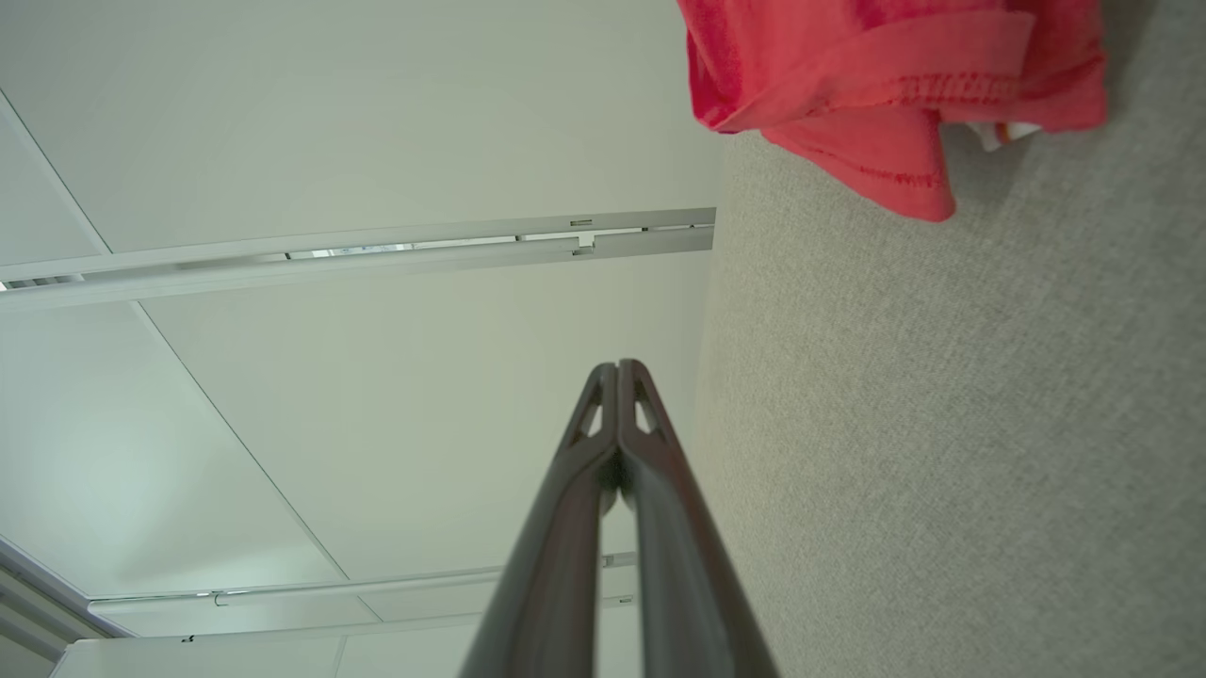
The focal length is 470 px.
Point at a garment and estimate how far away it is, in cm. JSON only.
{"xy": [876, 76], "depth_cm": 10.3}
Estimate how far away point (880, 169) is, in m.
0.138
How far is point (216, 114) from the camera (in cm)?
61.3
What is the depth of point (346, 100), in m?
0.619
